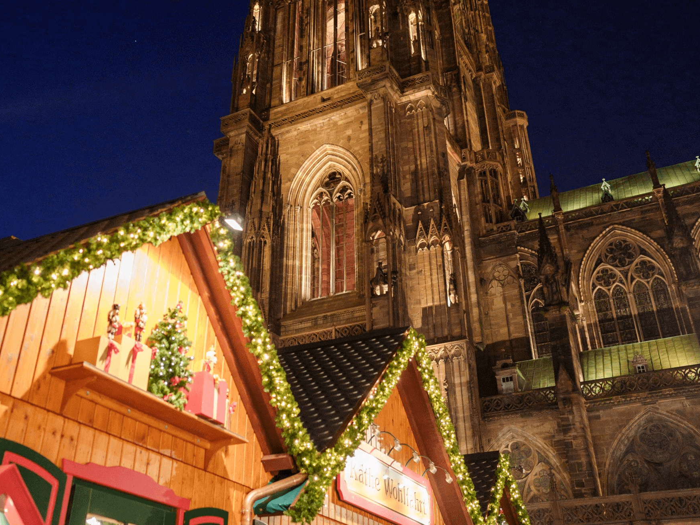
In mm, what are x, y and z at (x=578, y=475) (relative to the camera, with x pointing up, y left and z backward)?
(-6627, -7115, -21687)

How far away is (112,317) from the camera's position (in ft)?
18.7

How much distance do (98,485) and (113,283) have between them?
1.66 metres

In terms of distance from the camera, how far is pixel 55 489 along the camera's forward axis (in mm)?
4797

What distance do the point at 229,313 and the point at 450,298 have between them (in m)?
17.8

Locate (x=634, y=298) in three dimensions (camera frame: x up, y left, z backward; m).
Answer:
(-1.47, -11.58, -28.40)

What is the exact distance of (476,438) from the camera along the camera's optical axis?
22677 mm

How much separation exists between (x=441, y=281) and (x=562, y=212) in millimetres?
9526

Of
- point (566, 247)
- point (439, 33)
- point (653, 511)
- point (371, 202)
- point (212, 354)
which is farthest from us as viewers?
point (439, 33)

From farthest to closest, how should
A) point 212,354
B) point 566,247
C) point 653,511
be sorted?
point 566,247
point 653,511
point 212,354

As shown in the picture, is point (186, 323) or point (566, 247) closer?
point (186, 323)

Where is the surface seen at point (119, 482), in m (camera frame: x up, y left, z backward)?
(-1.73, 1.80, -5.39)

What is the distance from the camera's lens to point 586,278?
29.3 metres

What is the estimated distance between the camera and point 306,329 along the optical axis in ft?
84.3

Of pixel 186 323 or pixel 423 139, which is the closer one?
pixel 186 323

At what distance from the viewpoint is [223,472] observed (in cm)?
661

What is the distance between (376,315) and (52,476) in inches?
746

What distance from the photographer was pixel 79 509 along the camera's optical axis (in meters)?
4.98

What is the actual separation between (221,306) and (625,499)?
17.4 meters

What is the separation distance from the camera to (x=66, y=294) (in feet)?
17.6

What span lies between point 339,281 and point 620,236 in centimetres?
1220

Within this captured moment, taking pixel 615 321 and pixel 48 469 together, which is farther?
pixel 615 321

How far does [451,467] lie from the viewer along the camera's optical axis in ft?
32.1
